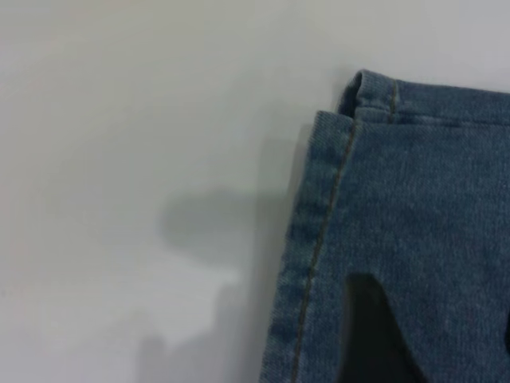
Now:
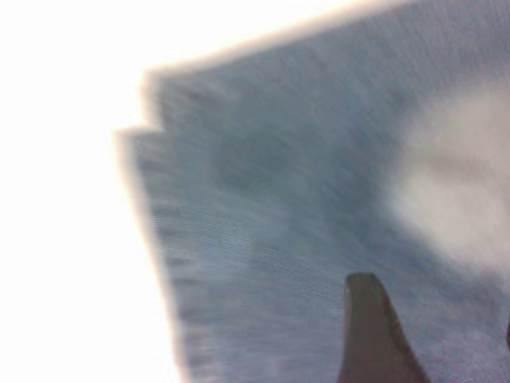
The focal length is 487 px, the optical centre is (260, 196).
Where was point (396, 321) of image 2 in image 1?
on the gripper
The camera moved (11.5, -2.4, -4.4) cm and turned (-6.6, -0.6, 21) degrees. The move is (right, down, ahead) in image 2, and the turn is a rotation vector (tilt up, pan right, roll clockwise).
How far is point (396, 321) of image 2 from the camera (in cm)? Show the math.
In image 1: it moves with the camera, so can't triangulate
Depth by eye ≈ 10.1 cm
